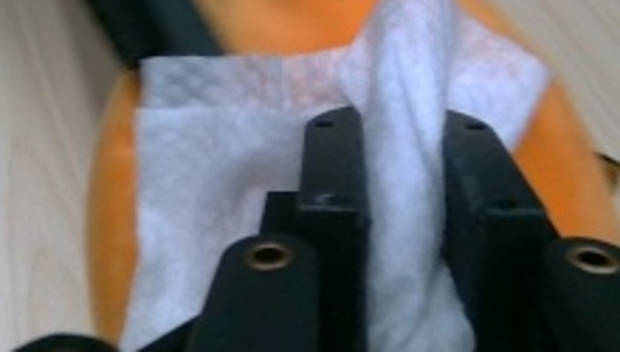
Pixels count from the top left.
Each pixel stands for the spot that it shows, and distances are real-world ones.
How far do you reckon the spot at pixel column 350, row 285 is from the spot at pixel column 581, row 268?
26 mm
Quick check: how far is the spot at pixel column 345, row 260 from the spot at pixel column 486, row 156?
26 mm
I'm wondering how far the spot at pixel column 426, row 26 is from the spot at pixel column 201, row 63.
40 mm
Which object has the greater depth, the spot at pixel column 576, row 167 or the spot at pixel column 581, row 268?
the spot at pixel column 576, row 167
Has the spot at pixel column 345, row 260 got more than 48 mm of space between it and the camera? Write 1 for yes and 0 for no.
1
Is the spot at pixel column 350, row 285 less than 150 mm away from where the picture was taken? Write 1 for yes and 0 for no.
1
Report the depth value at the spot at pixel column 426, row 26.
104 mm
